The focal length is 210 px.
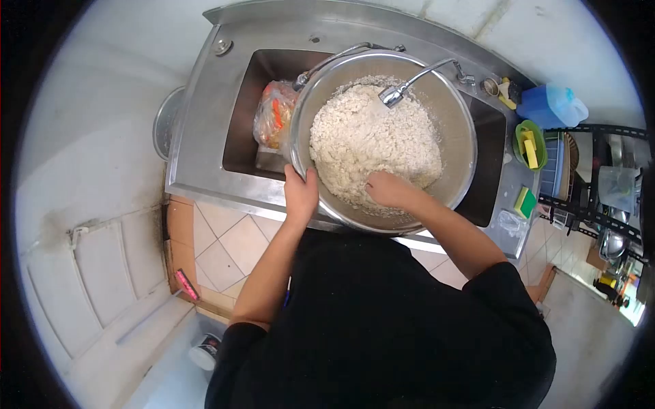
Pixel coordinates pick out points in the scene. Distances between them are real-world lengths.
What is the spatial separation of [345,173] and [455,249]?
34.5cm

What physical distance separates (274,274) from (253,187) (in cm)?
36.7

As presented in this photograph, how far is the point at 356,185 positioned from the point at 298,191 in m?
0.206

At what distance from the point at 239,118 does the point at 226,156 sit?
0.147 m

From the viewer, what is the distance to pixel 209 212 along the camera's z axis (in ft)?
5.052

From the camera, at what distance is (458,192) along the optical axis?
0.473 m

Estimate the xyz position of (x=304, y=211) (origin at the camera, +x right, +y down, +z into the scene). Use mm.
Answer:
(-69, -2, 431)

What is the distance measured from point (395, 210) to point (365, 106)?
0.967ft

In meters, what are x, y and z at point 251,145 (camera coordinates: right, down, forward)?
(-0.365, -0.283, 0.803)

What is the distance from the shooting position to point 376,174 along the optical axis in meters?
0.476

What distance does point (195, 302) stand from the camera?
66.82 inches

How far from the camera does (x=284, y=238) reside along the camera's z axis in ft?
1.330

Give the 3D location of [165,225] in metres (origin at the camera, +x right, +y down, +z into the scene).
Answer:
(-1.729, 0.127, 1.564)

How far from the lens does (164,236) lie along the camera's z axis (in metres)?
1.578

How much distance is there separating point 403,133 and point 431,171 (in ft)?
0.474

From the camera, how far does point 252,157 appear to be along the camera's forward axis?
840 millimetres

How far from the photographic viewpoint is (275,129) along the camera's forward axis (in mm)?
771

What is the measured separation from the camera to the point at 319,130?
20.30 inches
